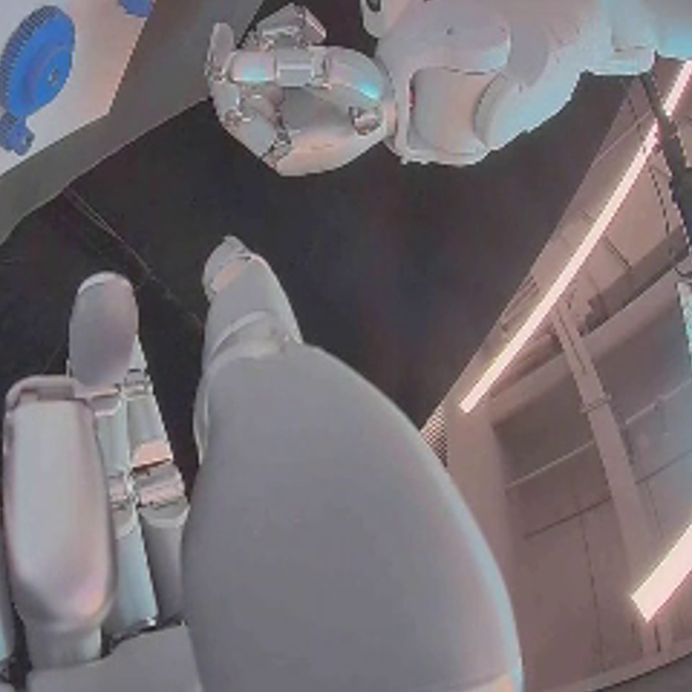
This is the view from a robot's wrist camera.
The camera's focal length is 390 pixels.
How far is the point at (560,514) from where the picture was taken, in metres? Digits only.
2.645
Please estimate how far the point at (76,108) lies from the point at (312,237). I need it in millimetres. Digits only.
826
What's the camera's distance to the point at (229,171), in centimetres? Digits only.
91.0
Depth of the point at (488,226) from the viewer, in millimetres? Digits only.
1237
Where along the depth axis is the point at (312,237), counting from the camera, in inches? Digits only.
42.1
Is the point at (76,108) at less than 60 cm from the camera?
yes
